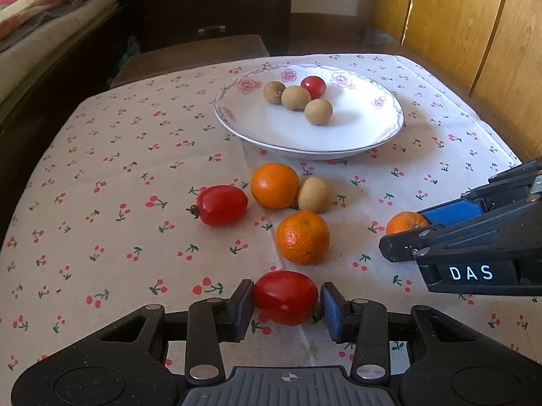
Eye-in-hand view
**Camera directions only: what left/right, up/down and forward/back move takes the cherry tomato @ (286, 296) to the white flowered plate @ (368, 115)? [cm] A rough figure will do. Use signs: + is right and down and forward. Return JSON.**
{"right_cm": 8, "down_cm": -15, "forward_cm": 14}

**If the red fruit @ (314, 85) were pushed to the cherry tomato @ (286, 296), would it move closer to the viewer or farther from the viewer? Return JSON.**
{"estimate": "closer"}

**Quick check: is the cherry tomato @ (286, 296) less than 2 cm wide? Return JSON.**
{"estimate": false}

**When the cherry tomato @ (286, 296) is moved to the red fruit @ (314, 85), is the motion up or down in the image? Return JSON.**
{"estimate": "up"}

